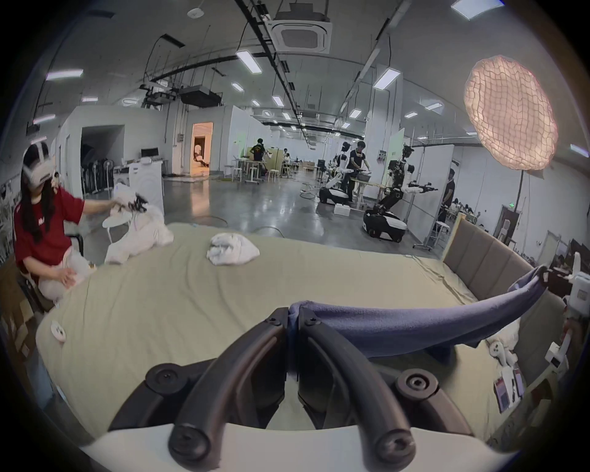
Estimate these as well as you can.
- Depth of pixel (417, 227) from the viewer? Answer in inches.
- About 107.6 in from the camera.
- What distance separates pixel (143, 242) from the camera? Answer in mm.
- That's 629 mm.
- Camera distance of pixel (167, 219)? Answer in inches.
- It's about 83.7 in away.
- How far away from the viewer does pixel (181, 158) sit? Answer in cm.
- About 563.2 cm from the camera.
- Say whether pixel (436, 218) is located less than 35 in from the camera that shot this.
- no
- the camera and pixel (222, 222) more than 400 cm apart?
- no
